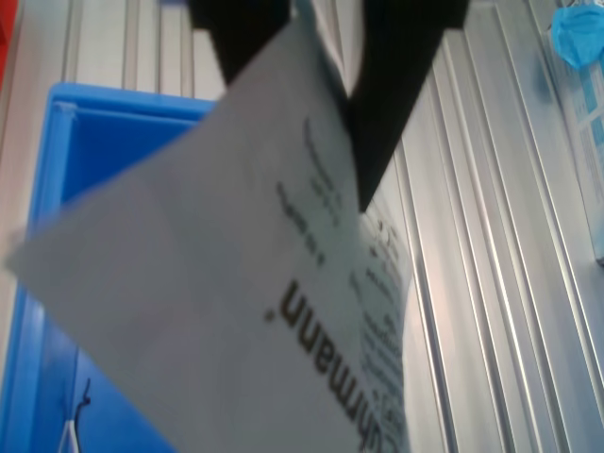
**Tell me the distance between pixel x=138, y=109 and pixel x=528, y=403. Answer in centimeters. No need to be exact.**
approx. 31 cm

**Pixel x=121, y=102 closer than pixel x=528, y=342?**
yes

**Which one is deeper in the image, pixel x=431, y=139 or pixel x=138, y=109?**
pixel x=431, y=139

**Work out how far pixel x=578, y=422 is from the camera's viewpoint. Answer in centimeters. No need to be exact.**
approx. 39 cm

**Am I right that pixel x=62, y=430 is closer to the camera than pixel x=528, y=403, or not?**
yes

